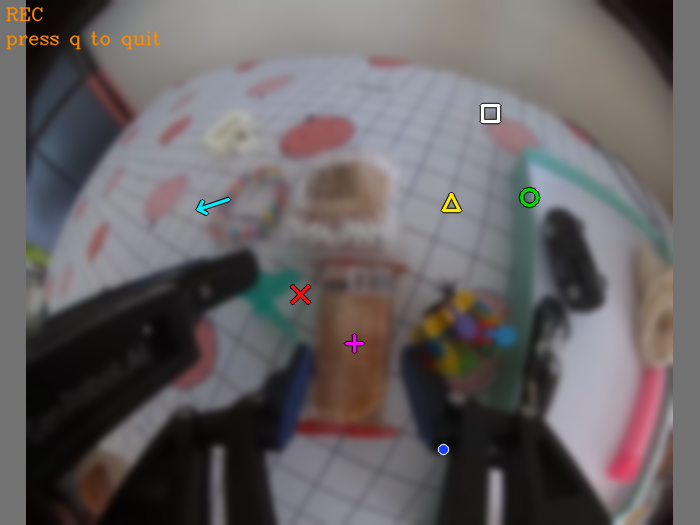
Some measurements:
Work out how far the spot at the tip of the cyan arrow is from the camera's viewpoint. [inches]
7.5 inches or so.
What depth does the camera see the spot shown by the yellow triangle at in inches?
About 6.4 inches.
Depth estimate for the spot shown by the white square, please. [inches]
Roughly 7.7 inches from the viewpoint.
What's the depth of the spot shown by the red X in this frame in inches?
Roughly 6.1 inches.
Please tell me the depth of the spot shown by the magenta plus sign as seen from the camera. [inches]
4.6 inches or so.
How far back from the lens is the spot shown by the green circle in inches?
It's 4.9 inches away.
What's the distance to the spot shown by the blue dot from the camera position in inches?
Somewhere near 2.5 inches.
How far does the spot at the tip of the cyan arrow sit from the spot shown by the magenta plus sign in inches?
~7.5 inches
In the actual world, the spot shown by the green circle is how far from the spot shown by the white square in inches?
The distance is about 6.0 inches.
